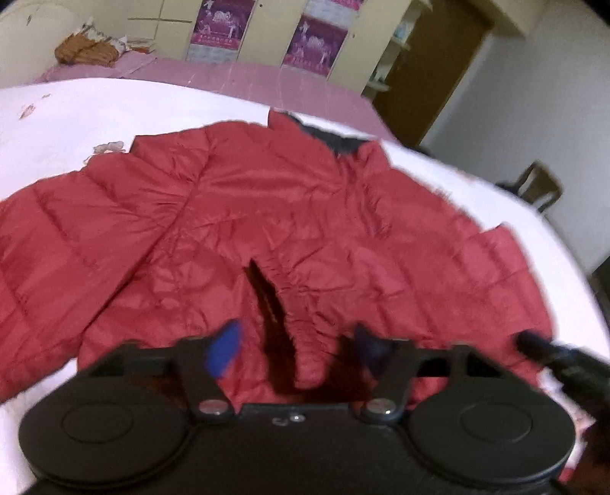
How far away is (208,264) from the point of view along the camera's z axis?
0.18 metres

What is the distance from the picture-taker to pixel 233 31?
158.3 cm

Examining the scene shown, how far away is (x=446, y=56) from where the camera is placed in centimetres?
213.9

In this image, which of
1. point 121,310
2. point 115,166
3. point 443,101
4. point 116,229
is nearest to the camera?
point 121,310

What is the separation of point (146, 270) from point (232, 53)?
224.5cm

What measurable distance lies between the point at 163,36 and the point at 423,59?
7.946 ft

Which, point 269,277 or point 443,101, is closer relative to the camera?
point 269,277

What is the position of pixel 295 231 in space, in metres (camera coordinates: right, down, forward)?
(-0.003, -0.021, 0.227)

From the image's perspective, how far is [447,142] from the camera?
2770mm

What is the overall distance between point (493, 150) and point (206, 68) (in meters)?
2.56

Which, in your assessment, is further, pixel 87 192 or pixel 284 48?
pixel 284 48

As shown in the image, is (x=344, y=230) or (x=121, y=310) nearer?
(x=121, y=310)

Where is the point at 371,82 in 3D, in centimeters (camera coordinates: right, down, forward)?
(66.8, -161.5, 222.9)

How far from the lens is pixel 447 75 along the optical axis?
233.2 centimetres

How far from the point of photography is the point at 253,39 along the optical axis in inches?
65.28

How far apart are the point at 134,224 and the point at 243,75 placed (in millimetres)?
1433

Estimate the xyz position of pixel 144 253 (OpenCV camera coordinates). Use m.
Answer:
(-0.095, -0.003, 0.159)

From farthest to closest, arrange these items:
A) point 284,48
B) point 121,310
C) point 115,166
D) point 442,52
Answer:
point 442,52 → point 284,48 → point 115,166 → point 121,310

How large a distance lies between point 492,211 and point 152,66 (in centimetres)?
164.9

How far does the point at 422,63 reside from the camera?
7.334 feet

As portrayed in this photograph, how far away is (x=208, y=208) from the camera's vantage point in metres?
0.21

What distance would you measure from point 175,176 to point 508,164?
2.81m

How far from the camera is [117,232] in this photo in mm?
161
